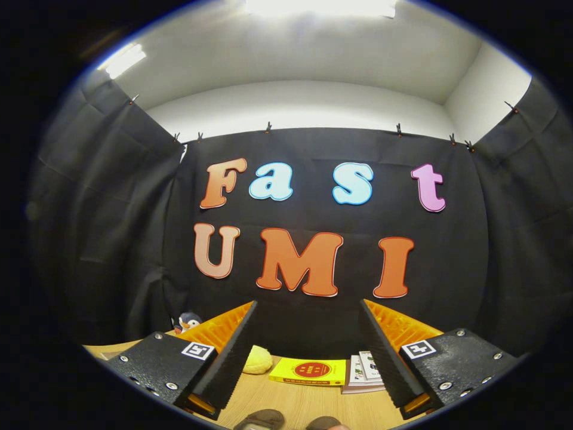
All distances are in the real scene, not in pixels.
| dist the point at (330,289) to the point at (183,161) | 1.39 m |
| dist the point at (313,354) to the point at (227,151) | 1.43 m |
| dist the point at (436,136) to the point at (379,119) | 0.57 m |
